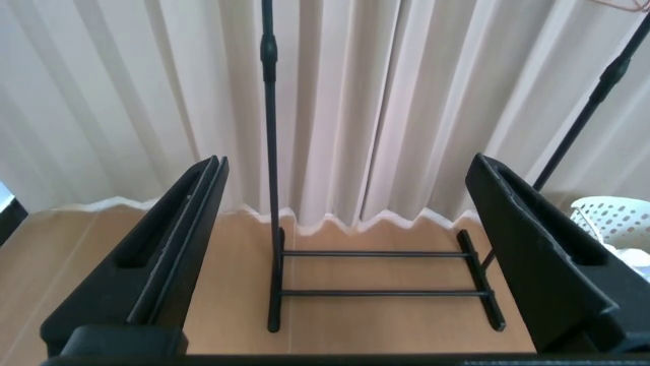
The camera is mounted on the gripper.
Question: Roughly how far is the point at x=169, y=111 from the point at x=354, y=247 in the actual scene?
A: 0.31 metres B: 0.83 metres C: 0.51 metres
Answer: B

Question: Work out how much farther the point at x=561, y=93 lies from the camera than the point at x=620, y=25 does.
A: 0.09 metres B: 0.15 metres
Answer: B

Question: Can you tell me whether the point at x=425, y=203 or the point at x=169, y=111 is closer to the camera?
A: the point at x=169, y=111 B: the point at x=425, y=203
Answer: A

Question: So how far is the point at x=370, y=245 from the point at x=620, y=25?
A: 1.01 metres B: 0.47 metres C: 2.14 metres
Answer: A

